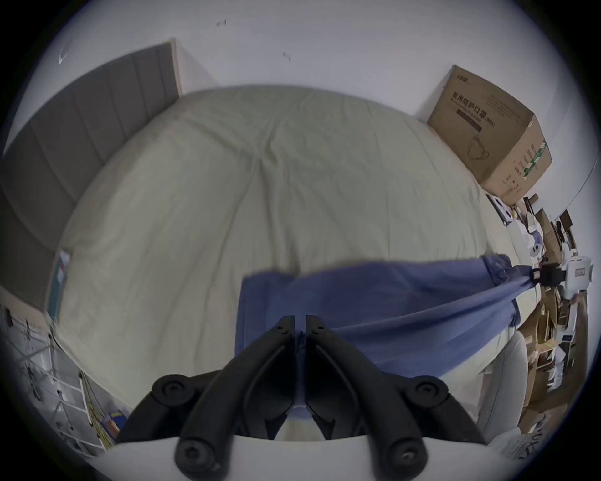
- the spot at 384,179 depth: 0.337 meters.
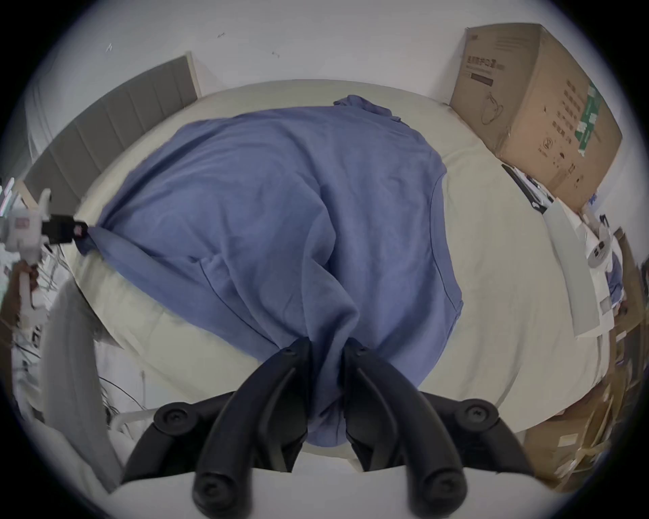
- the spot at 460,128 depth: 0.405 meters.
